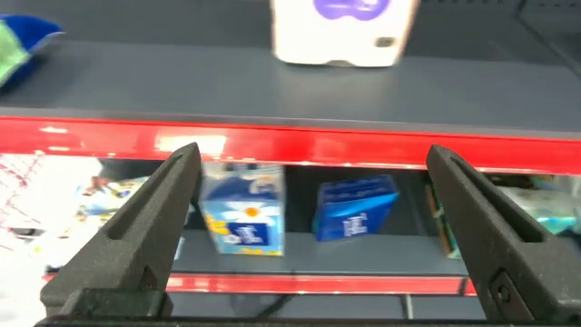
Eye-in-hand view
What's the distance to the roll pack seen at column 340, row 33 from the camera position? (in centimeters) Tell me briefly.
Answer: Approximately 34.2 centimetres.
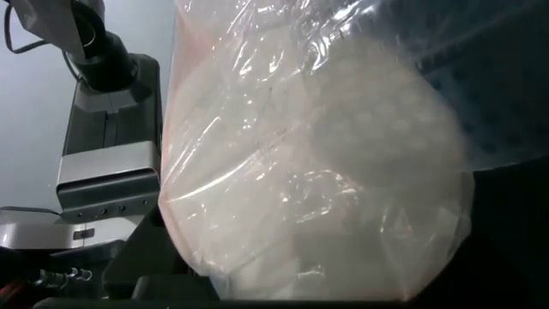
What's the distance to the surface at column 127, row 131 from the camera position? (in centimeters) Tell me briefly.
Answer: Approximately 41.9 centimetres.
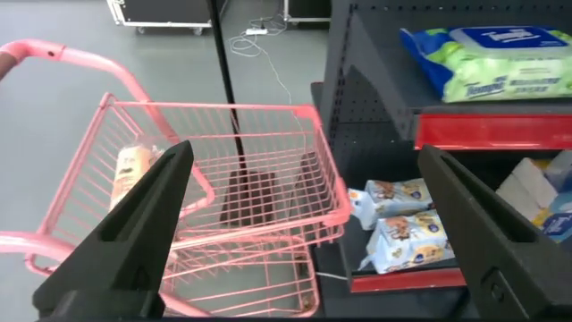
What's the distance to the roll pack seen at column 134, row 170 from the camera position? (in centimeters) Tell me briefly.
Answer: Approximately 56.1 centimetres.
